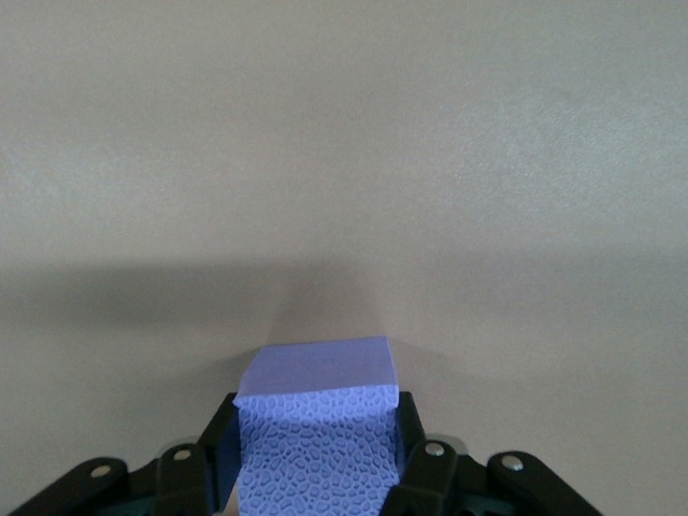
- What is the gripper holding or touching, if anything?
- A bluish-purple textured block
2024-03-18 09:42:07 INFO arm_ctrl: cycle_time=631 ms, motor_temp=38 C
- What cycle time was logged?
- The logged cycle time was 631 ms.
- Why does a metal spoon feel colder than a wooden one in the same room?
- Metal conducts heat away from your hand faster than wood does.
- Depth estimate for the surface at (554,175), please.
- 18.6cm
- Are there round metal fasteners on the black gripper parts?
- Yes, round metal fasteners can be seen on the black parts.
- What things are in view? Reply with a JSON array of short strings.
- ["bluish-purple block with a bumpy front", "black gripper fingers", "plain grey surface"]
